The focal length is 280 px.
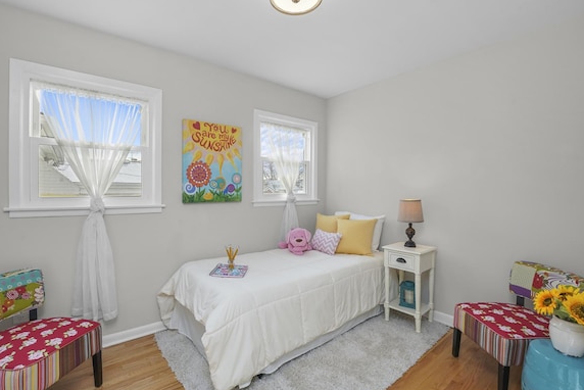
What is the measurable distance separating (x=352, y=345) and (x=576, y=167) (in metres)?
2.20

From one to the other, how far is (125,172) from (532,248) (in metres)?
3.51

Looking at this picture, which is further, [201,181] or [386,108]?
[386,108]

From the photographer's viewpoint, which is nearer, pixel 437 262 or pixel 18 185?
pixel 18 185

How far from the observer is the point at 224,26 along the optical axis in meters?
2.19

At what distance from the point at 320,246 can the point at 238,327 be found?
1471 millimetres

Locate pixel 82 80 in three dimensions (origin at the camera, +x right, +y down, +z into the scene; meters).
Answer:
(-1.67, -0.92, 2.15)

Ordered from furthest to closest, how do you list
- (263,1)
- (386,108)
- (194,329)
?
(386,108), (194,329), (263,1)

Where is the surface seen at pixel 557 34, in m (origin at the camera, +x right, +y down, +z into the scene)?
(2.06, -1.25, 2.22)

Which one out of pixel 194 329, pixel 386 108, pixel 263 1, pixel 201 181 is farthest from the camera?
pixel 386 108

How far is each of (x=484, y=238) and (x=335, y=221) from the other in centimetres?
142

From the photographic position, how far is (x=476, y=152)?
8.63 feet

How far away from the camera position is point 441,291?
9.42 ft

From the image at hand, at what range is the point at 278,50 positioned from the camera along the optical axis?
8.48ft

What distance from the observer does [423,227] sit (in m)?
2.99

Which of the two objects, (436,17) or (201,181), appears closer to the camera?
(436,17)

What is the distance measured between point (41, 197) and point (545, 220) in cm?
394

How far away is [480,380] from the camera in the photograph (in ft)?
6.51

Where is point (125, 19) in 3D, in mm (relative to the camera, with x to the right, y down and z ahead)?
(-1284, -1346, 2079)

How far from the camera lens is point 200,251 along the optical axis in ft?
9.15

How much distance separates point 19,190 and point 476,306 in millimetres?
3485

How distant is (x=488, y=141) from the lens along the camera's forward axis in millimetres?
2558

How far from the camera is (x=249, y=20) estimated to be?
2127mm
